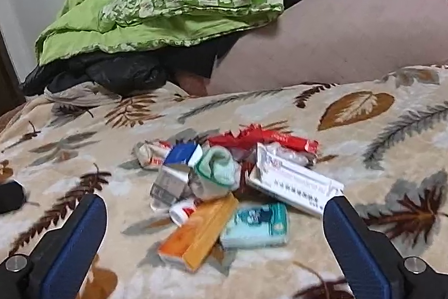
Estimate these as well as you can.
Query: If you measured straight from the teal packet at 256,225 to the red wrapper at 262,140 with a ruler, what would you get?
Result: 11.7 centimeters
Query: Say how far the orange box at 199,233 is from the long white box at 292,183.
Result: 12.2 centimeters
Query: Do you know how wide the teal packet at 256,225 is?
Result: 7.1 centimeters
